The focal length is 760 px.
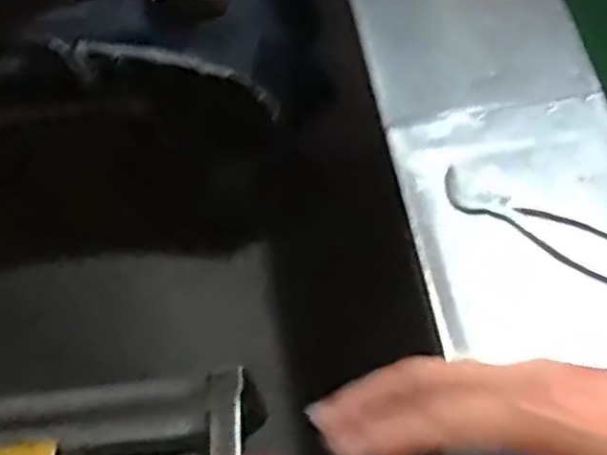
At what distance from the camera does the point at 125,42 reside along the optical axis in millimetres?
1046

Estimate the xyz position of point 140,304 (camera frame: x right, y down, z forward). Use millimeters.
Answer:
(-303, 145, 1491)

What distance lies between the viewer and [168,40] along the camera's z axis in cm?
107.6

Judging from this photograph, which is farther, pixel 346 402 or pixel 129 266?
pixel 129 266

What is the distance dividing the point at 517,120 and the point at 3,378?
3.789 feet

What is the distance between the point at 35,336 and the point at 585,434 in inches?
54.05

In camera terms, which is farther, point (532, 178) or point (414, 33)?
point (414, 33)

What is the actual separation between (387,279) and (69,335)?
611mm

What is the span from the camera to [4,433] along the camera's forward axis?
1.093 meters

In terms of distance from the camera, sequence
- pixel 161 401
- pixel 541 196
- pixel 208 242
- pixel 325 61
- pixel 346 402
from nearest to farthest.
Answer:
pixel 346 402 < pixel 541 196 < pixel 161 401 < pixel 325 61 < pixel 208 242

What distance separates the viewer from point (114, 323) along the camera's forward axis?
4.917 ft

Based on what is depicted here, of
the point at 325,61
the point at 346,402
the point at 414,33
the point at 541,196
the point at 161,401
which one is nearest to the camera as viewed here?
the point at 346,402

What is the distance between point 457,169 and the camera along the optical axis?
70.5 cm

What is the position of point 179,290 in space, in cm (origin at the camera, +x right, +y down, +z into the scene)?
(-23.0, 12.0, 148.4)

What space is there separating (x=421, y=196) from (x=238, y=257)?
818 mm

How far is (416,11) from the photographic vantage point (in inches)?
31.28

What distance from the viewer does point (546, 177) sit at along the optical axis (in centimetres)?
70.1

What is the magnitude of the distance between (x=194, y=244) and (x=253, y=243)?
11.1 cm

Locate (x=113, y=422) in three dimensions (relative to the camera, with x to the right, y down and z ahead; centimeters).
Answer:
(-24.9, 26.0, 105.4)

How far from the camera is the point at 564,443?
299mm

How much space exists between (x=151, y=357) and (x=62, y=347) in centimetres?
16.7

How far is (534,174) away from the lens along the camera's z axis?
705 mm

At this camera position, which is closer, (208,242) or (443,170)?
(443,170)
